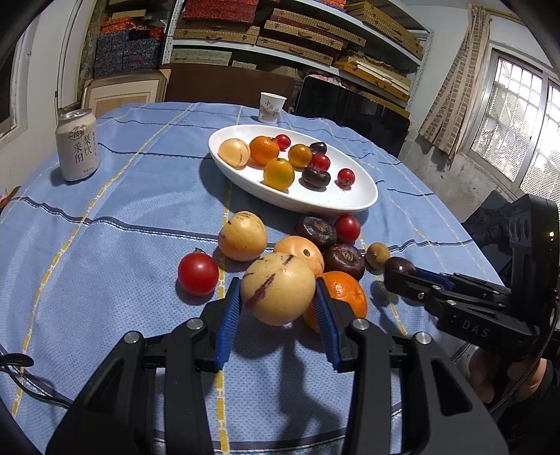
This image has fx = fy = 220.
straight-line distance the orange located at (345, 292) to the striped yellow melon located at (277, 289): 0.058 meters.
the striped yellow melon located at (277, 289) est. width: 0.037 meters.
range to the tabletop located at (105, 245): 0.146 meters.
